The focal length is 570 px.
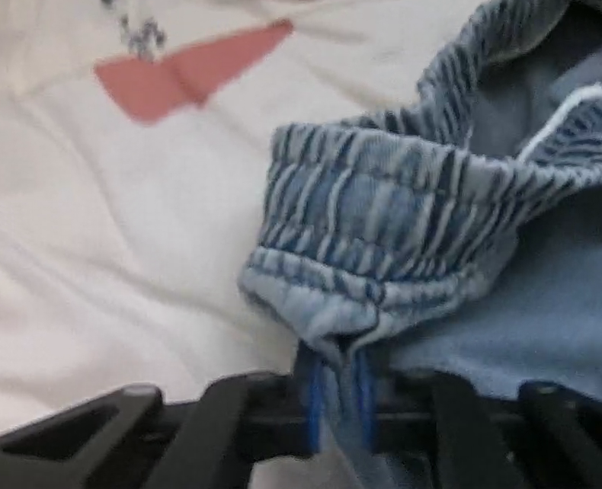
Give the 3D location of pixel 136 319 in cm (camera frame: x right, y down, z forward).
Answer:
(-6.3, 2.9, 21.0)

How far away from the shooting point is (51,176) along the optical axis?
0.732 feet

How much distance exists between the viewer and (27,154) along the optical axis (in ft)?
0.734

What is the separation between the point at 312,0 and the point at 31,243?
0.609ft

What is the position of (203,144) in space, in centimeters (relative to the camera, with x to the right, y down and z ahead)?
(-4.3, -4.3, 24.0)

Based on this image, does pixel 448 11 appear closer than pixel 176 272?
No

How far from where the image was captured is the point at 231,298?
0.714 feet

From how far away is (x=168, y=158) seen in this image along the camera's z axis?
236 millimetres

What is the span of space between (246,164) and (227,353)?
0.080 metres

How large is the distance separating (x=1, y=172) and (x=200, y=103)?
0.314 ft

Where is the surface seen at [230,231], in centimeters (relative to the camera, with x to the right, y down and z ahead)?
(-2.9, -0.5, 22.7)

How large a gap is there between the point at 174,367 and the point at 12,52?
16.8 centimetres

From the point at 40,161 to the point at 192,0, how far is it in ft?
0.375

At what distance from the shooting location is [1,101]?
22.6 cm

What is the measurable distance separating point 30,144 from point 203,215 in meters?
0.086

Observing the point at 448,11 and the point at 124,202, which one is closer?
the point at 124,202

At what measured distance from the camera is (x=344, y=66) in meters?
0.263

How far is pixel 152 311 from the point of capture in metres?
0.212

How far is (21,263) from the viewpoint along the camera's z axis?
8.21 inches

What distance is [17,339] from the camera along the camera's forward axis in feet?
0.655
